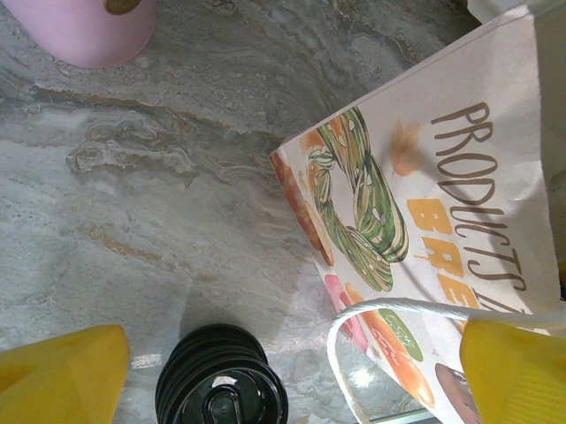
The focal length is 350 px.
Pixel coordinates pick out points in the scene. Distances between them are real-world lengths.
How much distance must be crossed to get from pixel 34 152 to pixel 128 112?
0.266 ft

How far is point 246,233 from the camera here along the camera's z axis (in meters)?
0.331

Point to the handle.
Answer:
[398, 304]

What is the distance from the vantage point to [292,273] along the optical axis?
345 mm

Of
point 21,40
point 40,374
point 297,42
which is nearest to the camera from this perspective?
point 40,374

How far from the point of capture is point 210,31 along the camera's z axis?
1.050ft

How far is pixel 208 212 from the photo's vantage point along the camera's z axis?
32.1cm

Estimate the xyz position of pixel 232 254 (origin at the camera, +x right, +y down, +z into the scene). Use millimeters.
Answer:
(-52, 40, 328)

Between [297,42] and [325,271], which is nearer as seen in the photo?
[325,271]

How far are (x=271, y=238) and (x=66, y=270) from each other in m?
0.178

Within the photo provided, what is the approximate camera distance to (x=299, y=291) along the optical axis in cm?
34.7

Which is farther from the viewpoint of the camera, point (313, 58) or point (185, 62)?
point (313, 58)

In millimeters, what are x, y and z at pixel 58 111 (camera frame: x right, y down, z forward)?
(-190, -84, 286)

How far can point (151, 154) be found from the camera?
0.307m

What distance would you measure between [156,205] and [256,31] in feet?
0.626

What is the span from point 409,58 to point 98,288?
389mm

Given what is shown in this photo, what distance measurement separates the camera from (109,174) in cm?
29.7

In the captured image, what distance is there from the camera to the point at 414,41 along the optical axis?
382 mm
